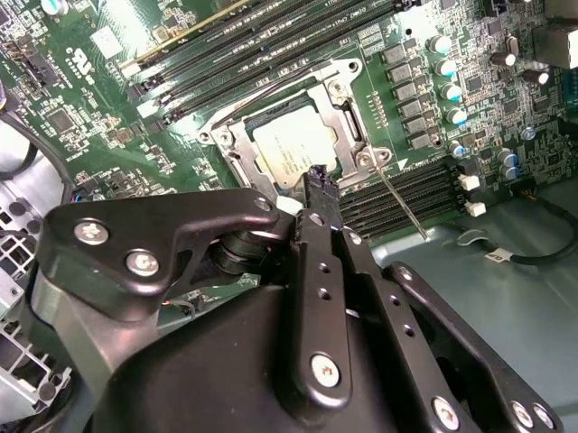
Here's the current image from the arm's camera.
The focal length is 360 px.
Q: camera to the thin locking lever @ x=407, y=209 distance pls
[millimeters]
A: 227 mm
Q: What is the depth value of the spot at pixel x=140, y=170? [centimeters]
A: 22.7 cm
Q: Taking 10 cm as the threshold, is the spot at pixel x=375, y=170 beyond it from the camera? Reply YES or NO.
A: YES
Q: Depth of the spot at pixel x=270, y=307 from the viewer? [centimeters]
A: 8.2 cm
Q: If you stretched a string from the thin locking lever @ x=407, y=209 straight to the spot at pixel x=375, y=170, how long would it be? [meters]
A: 0.033 m
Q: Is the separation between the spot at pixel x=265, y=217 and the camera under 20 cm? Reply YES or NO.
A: YES
